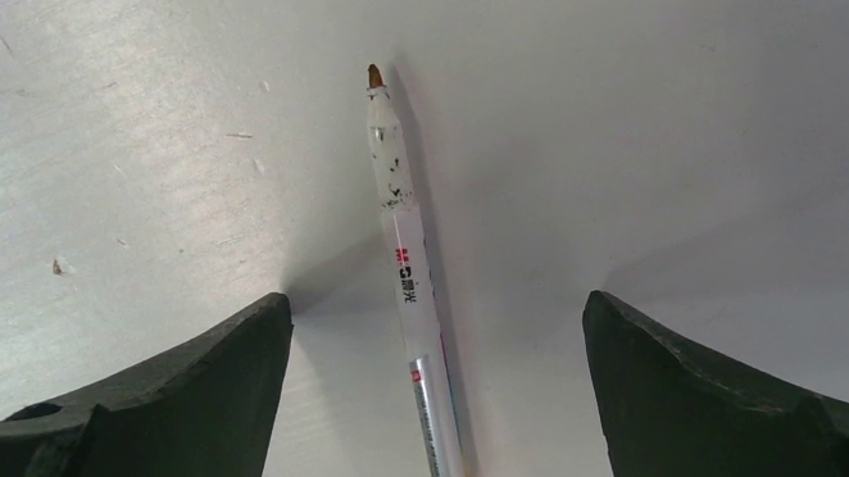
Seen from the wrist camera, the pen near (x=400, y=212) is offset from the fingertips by 0.4 inches to the left.
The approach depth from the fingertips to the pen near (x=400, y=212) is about 0.6 inches.
